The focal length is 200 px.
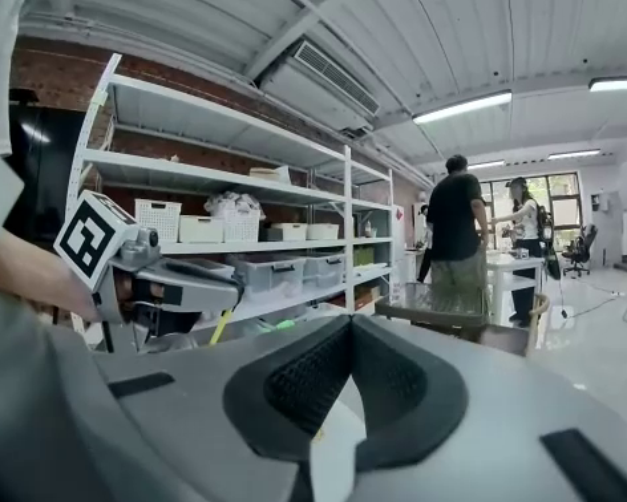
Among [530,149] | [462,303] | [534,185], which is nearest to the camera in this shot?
[462,303]

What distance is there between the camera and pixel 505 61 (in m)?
0.91

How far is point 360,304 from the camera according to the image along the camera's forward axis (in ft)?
7.66

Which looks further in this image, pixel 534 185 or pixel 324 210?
pixel 534 185

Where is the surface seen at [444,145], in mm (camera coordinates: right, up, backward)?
(2622, 2144, -3156)

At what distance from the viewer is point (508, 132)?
2105 millimetres

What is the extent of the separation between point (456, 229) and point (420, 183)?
13.909ft

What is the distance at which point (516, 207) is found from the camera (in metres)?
1.47

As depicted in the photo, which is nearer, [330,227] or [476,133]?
[330,227]

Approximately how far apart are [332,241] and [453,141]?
11.216 feet

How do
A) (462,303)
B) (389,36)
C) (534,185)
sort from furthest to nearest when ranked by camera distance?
(534,185) → (389,36) → (462,303)

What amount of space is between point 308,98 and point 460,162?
1.73 m

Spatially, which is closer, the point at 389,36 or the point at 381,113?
the point at 389,36

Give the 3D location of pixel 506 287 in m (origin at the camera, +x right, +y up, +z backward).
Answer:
(1.677, -0.396, -1.280)

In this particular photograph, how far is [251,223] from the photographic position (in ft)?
4.26

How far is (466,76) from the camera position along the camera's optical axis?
4.394 feet

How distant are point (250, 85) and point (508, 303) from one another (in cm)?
410.8

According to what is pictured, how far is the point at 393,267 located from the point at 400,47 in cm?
263.9

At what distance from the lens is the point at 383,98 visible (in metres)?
2.12

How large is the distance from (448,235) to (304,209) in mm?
1563

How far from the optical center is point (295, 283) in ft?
4.95

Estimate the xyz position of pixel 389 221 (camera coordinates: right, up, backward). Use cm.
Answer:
(104.5, 40.2, -259.1)

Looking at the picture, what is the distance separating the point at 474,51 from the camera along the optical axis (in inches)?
38.28
